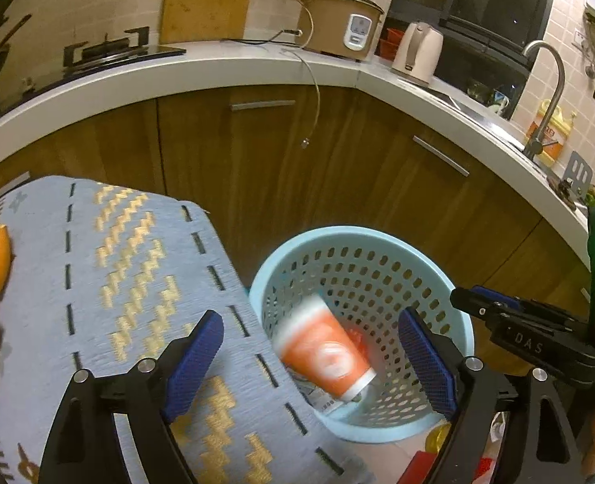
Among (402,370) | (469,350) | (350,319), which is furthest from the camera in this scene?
(350,319)

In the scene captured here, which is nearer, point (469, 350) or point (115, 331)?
point (115, 331)

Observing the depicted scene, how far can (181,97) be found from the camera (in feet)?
1.073

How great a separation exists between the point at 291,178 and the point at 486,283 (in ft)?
1.805

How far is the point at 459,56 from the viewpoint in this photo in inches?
27.52

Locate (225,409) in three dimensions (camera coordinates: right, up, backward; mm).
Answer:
(-44, -98, -124)

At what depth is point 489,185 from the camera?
39.0cm

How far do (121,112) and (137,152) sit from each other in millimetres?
78

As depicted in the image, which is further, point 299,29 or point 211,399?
point 299,29

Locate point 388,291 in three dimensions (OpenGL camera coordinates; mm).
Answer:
(144, -78, -383)

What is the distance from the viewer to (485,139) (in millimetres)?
357

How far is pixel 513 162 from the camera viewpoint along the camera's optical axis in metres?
0.327

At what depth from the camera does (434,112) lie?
41.2 cm

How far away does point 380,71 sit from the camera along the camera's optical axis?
620 mm

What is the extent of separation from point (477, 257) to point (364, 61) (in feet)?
2.710

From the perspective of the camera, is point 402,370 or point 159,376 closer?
point 159,376

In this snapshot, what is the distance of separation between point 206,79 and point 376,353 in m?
0.549

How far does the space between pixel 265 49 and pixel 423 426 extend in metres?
0.718

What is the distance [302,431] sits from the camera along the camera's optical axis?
0.135 meters

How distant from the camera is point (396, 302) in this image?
14.94 inches

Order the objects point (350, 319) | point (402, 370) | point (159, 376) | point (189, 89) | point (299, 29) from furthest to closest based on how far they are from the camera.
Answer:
point (299, 29) > point (350, 319) > point (402, 370) > point (189, 89) > point (159, 376)

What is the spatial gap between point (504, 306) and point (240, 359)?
0.183 metres

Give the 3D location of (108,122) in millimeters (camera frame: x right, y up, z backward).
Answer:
(-280, 173, -270)
